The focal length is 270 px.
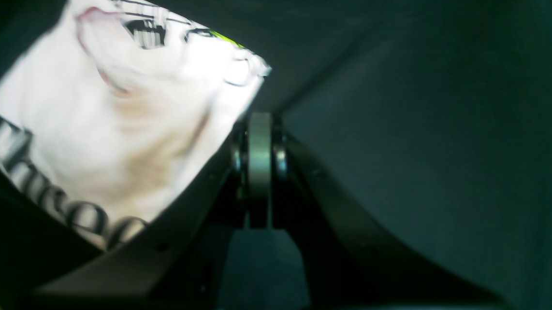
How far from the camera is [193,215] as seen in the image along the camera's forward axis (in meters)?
0.065

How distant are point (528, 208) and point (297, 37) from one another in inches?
11.01

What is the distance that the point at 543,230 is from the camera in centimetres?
26.0

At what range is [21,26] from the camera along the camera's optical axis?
271 millimetres

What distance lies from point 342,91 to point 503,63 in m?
0.163

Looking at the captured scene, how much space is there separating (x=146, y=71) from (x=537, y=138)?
15.53 inches

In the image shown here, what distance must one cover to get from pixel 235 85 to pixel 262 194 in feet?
0.634

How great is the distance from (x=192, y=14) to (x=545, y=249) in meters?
0.419

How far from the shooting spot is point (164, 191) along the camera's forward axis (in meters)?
0.250

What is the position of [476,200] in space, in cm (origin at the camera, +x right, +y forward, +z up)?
(19.3, 26.2, -4.4)

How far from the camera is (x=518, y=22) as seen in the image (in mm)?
286

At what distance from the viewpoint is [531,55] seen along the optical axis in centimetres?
28.1

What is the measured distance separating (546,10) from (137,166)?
0.457m

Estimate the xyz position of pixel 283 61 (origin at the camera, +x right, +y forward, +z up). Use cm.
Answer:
(0.7, 27.1, 9.5)

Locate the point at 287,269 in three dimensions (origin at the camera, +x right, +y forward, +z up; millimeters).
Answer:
(11, 258, -111)

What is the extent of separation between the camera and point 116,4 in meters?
0.273

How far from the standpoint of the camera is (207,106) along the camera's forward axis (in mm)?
261

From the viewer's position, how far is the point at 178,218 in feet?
0.208
